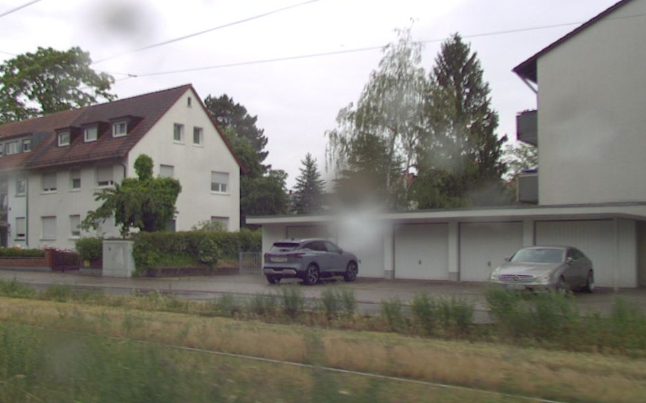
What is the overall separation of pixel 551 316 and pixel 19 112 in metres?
71.0

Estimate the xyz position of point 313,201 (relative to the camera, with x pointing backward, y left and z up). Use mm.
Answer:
(-61542, 1004, -58)

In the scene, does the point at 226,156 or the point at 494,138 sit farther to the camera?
the point at 494,138

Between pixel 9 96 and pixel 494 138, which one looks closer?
pixel 494 138

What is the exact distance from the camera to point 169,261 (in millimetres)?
29214

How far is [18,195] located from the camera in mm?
43141

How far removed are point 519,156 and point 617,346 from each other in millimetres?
66999

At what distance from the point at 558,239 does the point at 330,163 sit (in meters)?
25.0

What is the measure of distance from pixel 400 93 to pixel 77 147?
2092 cm

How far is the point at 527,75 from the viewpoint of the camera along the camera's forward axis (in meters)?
31.4

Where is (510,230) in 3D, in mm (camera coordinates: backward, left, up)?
(-24483, -6450, -1002)

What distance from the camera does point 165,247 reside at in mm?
29038

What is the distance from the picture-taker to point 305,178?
6164cm

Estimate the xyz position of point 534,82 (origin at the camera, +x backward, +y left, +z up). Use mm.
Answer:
(-32739, -9637, 5348)

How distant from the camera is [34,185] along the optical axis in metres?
41.5

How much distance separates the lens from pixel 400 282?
2676cm

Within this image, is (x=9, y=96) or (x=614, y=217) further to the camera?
(x=9, y=96)

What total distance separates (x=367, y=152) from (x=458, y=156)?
6.33 meters

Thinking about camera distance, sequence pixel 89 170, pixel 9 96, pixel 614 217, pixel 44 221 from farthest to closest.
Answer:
pixel 9 96 → pixel 44 221 → pixel 89 170 → pixel 614 217

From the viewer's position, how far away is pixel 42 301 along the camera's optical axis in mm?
16902

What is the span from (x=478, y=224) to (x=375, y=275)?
4694 millimetres

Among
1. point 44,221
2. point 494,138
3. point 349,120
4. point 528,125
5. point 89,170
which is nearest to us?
point 528,125

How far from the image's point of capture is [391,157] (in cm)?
4586
